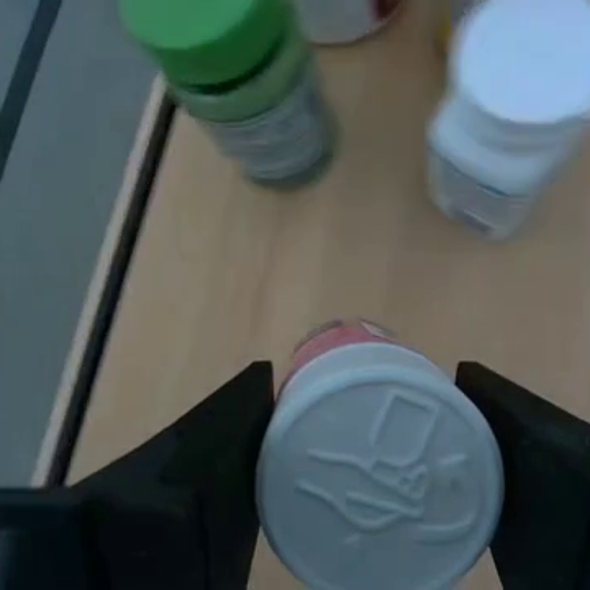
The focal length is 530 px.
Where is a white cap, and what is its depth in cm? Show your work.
Pixel: (379, 466)
Edges: (258, 477), (500, 477)
Apparent size = 500 - 258 = 242 px
True size: about 3.6 cm
Distance from the camera = focal length * true size / apparent size = 530 * 3.6 / 242 = 7.9 cm
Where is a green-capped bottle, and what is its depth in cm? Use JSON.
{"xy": [226, 46], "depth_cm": 14.0}
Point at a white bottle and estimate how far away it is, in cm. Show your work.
Pixel: (536, 51)
Edges: (448, 91), (585, 131)
Apparent size = sqrt((585 - 448)^2 + (131 - 91)^2) = 143 px
True size: about 3.6 cm
Distance from the camera = focal length * true size / apparent size = 530 * 3.6 / 143 = 13.3 cm
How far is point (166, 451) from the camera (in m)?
0.07
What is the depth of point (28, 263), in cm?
122.2
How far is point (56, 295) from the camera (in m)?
1.19
